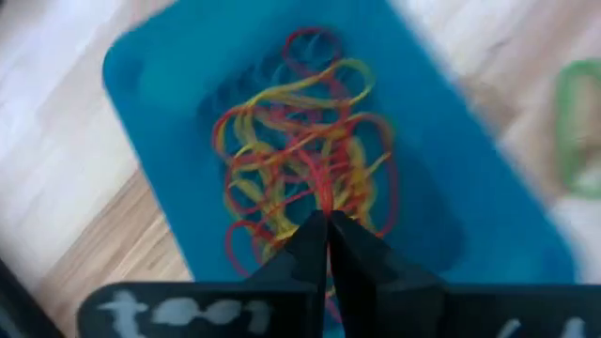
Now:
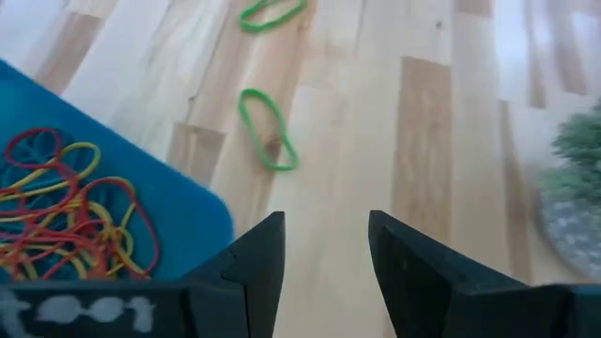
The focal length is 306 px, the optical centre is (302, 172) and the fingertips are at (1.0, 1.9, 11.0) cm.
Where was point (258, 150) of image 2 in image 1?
[562, 151]
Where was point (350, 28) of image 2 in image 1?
out of view
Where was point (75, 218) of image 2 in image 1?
[332, 149]
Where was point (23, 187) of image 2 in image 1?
[292, 92]
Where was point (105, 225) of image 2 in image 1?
[356, 167]
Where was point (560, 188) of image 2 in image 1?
out of view
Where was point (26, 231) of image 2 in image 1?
[287, 142]
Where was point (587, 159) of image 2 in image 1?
out of view
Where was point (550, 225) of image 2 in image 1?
out of view
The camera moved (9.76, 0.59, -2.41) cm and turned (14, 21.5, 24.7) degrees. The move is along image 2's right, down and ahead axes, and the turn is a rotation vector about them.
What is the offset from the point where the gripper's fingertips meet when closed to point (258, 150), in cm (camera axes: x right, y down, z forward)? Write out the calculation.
In image 1: (562, 151)
Lens distortion: small
Without the rotation = (562, 151) rotated by (-14, -21.5, -24.7) degrees = (396, 158)
Disparity in x = 396 − 258 = 138 px
Pixels from centre = 396 − 302 = 94 px
Depth = (focal length × move right − pixels from centre × move ahead) ÷ disparity = (306 × 9.76 − 94 × (-2.41)) ÷ 138 = (2986.56 − (-226.54)) ÷ 138 = 3213.1 ÷ 138 = 23.3 cm
Right of the camera = (x − centre x) × depth ÷ focal length = (258 − 302) × 23.3 ÷ 306 = -3.4 cm
Down from the camera = (y − centre y) × depth ÷ focal length = (150 − 172) × 23.3 ÷ 306 = -1.7 cm
From the fingertips = (right, down, depth) − fingertips = (-3.4, -1.7, 23.3) − (1.0, 1.9, 11.0) = (-4.4, -3.6, 12.3) cm
Between the fingers? no
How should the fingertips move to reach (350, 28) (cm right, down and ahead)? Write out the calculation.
In image 1: out of view, so can't triangulate
Depth ≈ 28.4 cm
Right of the camera = (x − centre x) × depth ÷ focal length = (350 − 302) × 28.4 ÷ 306 = 4.5 cm
Down from the camera = (y − centre y) × depth ÷ focal length = (28 − 172) × 28.4 ÷ 306 = -13.4 cm
From the fingertips = (right, down, depth) − fingertips = (4.5, -13.4, 28.4) − (1.0, 1.9, 11.0) = (3.5, -15.3, 17.4) cm
Between the fingers? no
